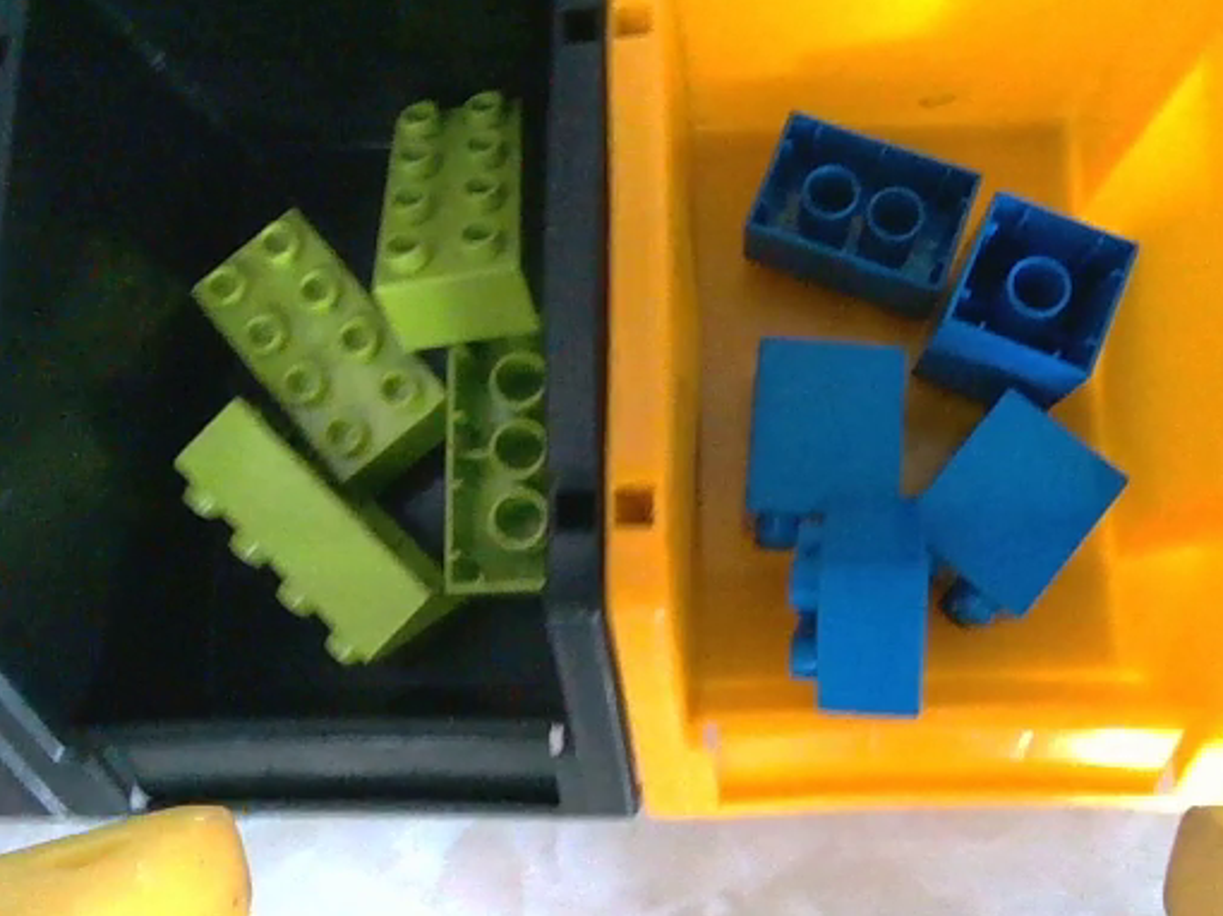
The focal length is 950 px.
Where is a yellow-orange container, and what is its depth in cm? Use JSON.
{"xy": [1099, 58], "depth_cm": 21.7}
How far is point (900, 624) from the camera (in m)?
0.169
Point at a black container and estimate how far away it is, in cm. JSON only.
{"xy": [188, 80], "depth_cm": 22.0}
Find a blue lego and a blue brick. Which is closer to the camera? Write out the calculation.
Blue lego: at (859, 214), depth ≈ 23.2 cm
Blue brick: at (828, 411), depth ≈ 19.9 cm
Depths: 19.9 < 23.2
Closer to the camera: blue brick
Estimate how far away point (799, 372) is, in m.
0.201
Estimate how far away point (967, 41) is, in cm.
21.3
